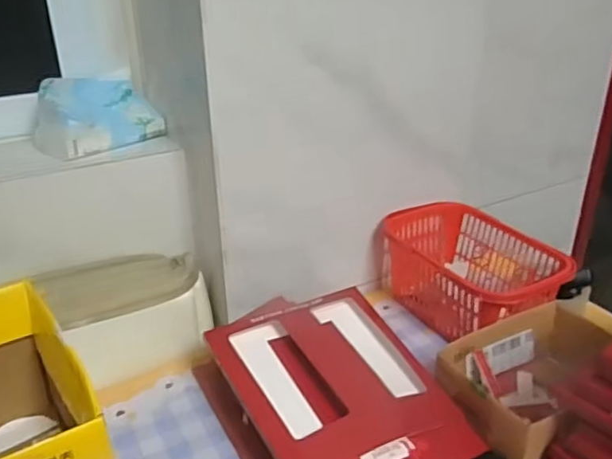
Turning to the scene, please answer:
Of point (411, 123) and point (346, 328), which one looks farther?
point (411, 123)

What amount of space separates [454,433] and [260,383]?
0.190 meters

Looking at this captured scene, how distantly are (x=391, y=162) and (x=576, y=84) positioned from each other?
1.723ft

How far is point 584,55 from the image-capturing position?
1.043m

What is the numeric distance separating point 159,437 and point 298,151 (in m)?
0.348

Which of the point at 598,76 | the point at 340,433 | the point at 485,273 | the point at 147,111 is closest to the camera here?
the point at 340,433

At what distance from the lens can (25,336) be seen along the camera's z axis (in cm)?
57.5

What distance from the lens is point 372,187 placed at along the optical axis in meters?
0.759

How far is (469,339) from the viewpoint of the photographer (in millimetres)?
635

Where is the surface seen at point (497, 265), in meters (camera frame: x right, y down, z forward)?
(0.256, 0.048, 0.785)

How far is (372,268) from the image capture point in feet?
2.645

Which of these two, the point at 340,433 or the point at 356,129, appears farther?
the point at 356,129

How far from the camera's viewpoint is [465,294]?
66.2cm

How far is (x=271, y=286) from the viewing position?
728mm

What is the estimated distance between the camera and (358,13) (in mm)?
659

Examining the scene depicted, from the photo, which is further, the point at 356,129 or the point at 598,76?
the point at 598,76

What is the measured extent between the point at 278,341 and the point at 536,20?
2.418 ft

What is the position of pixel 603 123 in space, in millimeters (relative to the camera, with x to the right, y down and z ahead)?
(562, -199, 1110)

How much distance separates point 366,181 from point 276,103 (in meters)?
0.163

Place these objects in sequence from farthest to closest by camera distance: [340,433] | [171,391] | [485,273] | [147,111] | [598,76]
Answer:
[598,76], [485,273], [147,111], [171,391], [340,433]

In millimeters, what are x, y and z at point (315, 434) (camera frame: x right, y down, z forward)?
(9, 183, 529)

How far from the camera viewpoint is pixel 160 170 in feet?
2.280

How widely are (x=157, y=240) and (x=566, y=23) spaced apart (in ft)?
2.555
